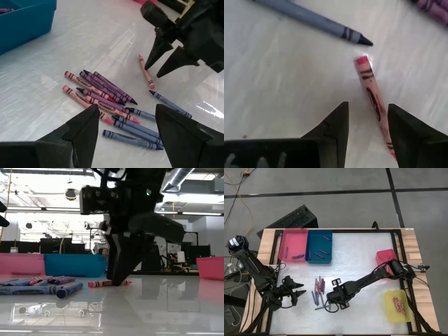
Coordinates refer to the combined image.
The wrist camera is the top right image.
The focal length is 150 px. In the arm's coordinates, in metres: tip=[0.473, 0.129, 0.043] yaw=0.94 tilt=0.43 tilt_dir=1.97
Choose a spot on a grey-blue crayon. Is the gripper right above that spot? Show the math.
Grey-blue crayon: at (311, 19)
Where the gripper would land: (368, 110)
Error right in the image ~ -0.040 m
Error up in the image ~ 0.056 m
Image right, in the arm's axes = (cos(yaw), sin(yaw)) = (cos(0.94), sin(0.94)) = (0.590, 0.808)
Image up, in the arm's axes = (-sin(yaw), cos(yaw)) = (-0.808, 0.590)
Move = error right * image right + error up * image up = -0.040 * (0.590, 0.808) + 0.056 * (-0.808, 0.590) = (-0.069, 0.001) m
Goal = tip + move = (0.473, 0.129) + (-0.069, 0.001) = (0.404, 0.130) m
Distance to move = sqrt((-0.069)**2 + 0.001**2) = 0.069 m
Lined up (within 0.02 m)? 0.069 >= 0.02, so no
